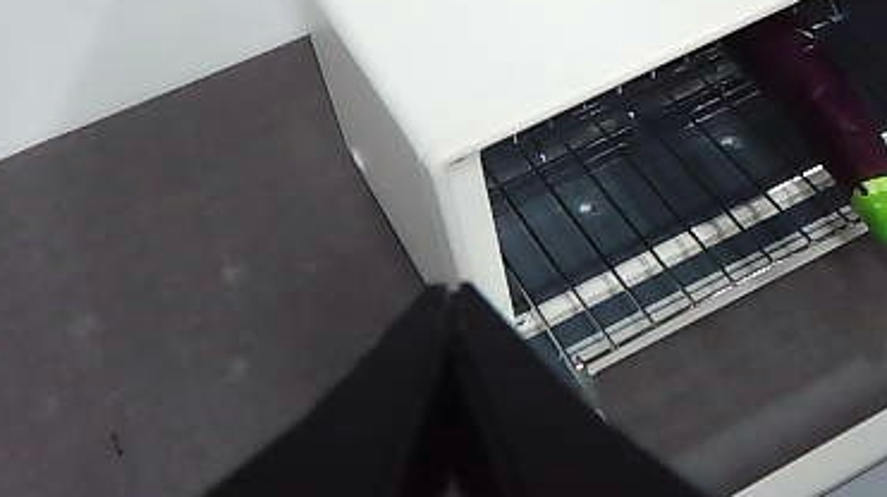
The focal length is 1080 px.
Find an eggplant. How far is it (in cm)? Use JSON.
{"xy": [778, 51], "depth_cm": 58.6}
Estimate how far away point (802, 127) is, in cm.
57.4
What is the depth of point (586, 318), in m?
0.587
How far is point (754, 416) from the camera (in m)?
0.572
